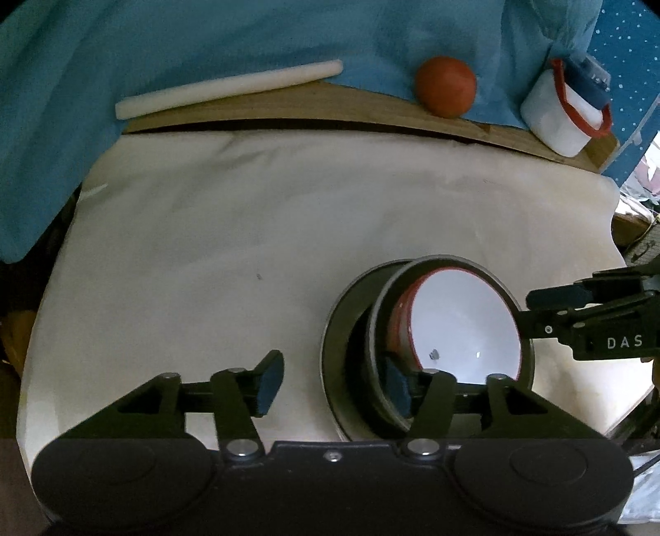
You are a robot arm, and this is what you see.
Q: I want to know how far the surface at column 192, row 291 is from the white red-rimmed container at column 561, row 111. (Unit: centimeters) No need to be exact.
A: approx. 45 centimeters
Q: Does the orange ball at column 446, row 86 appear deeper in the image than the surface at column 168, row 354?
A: yes
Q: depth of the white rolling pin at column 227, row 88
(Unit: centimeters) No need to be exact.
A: approx. 23 centimeters
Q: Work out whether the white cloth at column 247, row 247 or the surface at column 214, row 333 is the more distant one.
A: the white cloth at column 247, row 247
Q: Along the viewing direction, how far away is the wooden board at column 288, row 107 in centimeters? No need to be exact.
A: approx. 25 centimeters
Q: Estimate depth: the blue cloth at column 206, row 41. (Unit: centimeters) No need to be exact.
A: approx. 20 centimeters
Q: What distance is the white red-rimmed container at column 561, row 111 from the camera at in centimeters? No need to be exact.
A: approx. 26 centimeters
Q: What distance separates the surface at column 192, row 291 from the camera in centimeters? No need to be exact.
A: approx. 22 centimeters
